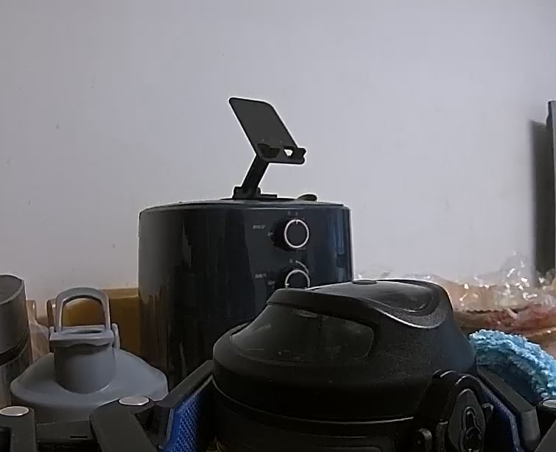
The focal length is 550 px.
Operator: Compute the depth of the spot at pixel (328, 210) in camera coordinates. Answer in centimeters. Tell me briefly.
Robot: The spot at pixel (328, 210) sits about 67 cm away.
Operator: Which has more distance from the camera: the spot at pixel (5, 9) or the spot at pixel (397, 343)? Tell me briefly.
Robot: The spot at pixel (5, 9) lies farther out.
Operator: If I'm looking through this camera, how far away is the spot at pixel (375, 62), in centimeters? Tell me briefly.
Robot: Maybe 125 cm.
